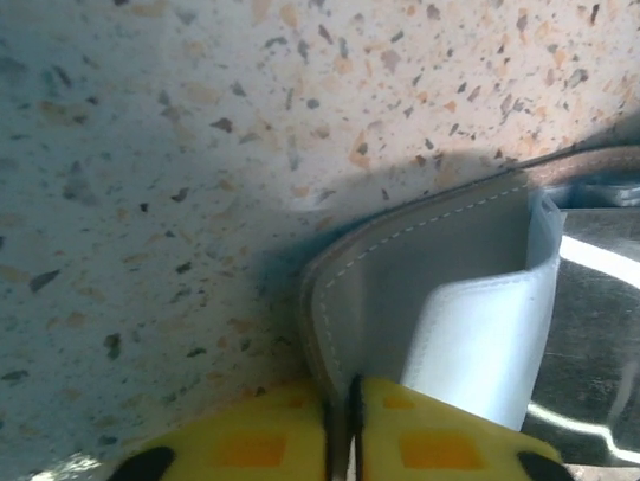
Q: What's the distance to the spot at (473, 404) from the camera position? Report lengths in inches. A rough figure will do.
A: 4
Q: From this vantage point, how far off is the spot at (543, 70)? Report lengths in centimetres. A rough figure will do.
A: 9
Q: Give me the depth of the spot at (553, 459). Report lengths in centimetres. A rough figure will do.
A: 6
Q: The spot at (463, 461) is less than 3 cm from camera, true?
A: No
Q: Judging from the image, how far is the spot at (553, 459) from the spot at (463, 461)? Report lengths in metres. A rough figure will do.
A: 0.01
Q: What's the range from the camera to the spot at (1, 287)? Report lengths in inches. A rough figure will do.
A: 2
